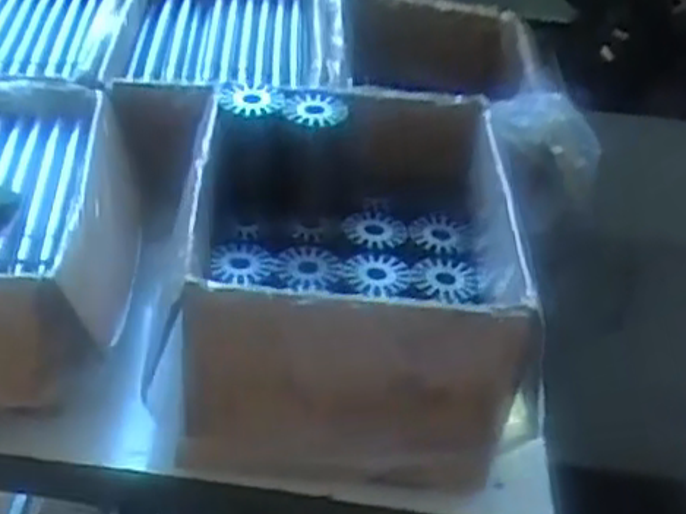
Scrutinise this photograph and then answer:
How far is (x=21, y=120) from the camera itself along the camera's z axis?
0.83 m

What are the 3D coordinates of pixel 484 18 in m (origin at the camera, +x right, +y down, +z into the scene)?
(0.161, -0.273, 1.147)

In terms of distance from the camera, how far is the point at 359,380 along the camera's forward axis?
628 mm

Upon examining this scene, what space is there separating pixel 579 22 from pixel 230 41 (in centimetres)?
40.5

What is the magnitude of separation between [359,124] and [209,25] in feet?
1.61

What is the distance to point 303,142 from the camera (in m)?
0.77

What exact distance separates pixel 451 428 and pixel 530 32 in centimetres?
58.7

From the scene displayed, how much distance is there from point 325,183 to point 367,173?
0.122 feet

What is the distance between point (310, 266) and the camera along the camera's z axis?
767mm

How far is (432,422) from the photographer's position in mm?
660

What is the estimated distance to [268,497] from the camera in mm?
692

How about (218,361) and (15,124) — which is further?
(15,124)

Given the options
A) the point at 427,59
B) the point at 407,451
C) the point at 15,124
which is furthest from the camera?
the point at 427,59

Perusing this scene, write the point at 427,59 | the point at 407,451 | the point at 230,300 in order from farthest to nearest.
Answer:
the point at 427,59
the point at 407,451
the point at 230,300

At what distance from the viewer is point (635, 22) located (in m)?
1.16

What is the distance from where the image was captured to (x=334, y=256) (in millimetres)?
773

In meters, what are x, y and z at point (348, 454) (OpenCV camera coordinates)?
(0.004, 0.133, 0.669)

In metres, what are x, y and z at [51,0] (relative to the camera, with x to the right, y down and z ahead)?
(-0.294, -0.260, 0.978)

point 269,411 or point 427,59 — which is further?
point 427,59

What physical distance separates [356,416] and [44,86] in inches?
15.54

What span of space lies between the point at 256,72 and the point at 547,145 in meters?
0.55

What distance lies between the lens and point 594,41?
1.11 meters
